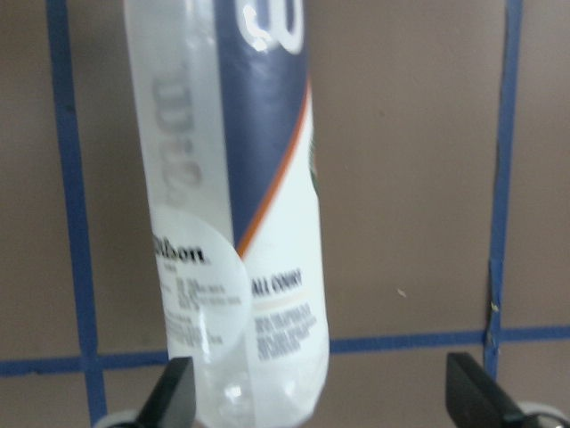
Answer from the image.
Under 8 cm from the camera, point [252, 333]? No
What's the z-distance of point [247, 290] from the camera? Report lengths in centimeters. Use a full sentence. Looking through the camera, point [247, 290] is about 15.4 cm away.
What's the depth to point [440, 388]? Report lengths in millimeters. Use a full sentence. The estimated depth of point [440, 388] from the camera is 259 mm.
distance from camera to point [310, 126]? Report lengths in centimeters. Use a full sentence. Seen from the camera, point [310, 126] lies at a depth of 16.6 cm.
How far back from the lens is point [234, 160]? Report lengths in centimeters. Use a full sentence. Point [234, 160] lies at roughly 14.5 cm from the camera.
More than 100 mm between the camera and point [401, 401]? Yes
